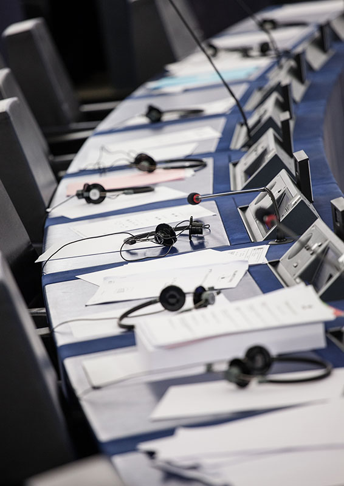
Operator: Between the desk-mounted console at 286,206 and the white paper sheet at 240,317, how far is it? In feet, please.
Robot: roughly 1.5 ft
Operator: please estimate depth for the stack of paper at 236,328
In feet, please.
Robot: roughly 5.2 ft
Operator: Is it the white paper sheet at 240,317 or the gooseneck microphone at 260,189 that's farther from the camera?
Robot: the gooseneck microphone
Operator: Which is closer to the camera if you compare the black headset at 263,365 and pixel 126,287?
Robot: the black headset at 263,365
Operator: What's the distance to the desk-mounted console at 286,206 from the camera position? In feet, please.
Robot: roughly 6.6 ft
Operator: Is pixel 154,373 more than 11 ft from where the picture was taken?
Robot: no
